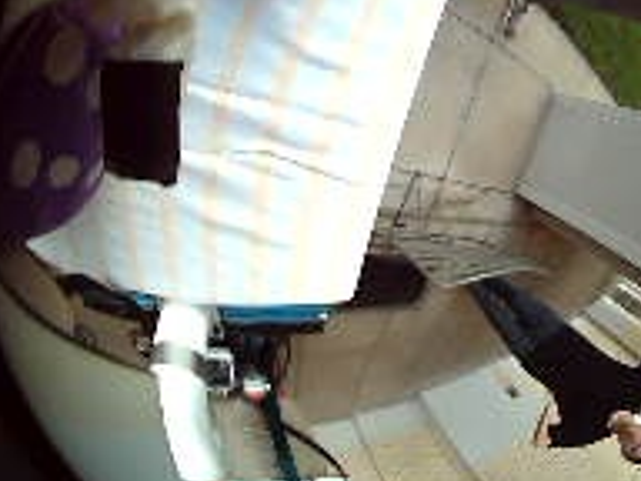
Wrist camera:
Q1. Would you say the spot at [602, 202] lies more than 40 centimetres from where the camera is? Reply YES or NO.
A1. YES

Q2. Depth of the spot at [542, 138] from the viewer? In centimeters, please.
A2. 109.3 centimetres

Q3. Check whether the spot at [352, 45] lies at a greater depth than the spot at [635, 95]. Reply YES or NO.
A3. NO

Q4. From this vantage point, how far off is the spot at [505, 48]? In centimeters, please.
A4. 79.4 centimetres

